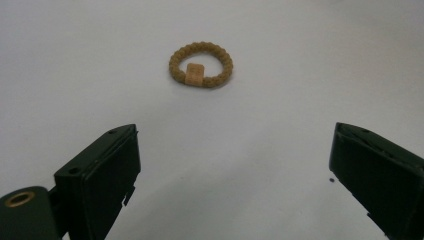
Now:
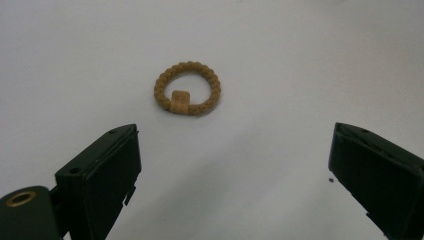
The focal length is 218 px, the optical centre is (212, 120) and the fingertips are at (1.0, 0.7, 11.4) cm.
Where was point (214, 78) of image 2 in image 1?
[226, 56]
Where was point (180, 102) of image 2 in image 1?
[195, 74]
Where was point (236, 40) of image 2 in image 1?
[246, 26]
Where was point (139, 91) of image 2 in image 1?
[154, 66]
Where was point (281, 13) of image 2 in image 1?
[287, 7]
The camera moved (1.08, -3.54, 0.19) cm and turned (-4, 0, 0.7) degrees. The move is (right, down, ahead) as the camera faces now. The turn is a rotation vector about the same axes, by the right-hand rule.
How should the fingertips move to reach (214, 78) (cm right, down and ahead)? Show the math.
In image 1: (226, 56)
Lens distortion: small
Without the rotation = (226, 56) rotated by (4, 0, -0.7) degrees = (225, 39)
Disparity in y = 39 - 78 = -39 px
Pixels from centre = 39 - 120 = -81 px
Depth = (focal length · move down - pixels from centre · move ahead) / disparity = (218 · (-3.54) - (-81) · 0.19) / (-39) = (-771.72 - (-15.39)) / (-39) = -756.33 / (-39) = 19.4 cm
Right of the camera = (x - centre x) · depth / focal length = (214 - 212) · 19.4 / 218 = 0.2 cm
Down from the camera = (y - centre y) · depth / focal length = (78 - 120) · 19.4 / 218 = -3.7 cm
Offset = (right, down, depth) - fingertips = (0.2, -3.7, 19.4) - (1.0, 0.7, 11.4) = (-0.8, -4.4, 8.0) cm
Between the fingers? no
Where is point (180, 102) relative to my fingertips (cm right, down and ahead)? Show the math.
In image 1: (195, 74)
Lens distortion: small
Without the rotation = (195, 74) rotated by (4, 0, -0.7) degrees = (194, 58)
Disparity in y = 58 - 102 = -44 px
Pixels from centre = 58 - 120 = -62 px
Depth = (focal length · move down - pixels from centre · move ahead) / disparity = (218 · (-3.54) - (-62) · 0.19) / (-44) = (-771.72 - (-11.78)) / (-44) = -759.94 / (-44) = 17.3 cm
Right of the camera = (x - centre x) · depth / focal length = (180 - 212) · 17.3 / 218 = -2.5 cm
Down from the camera = (y - centre y) · depth / focal length = (102 - 120) · 17.3 / 218 = -1.4 cm
Offset = (right, down, depth) - fingertips = (-2.5, -1.4, 17.3) - (1.0, 0.7, 11.4) = (-3.5, -2.1, 5.9) cm
Between the fingers? no
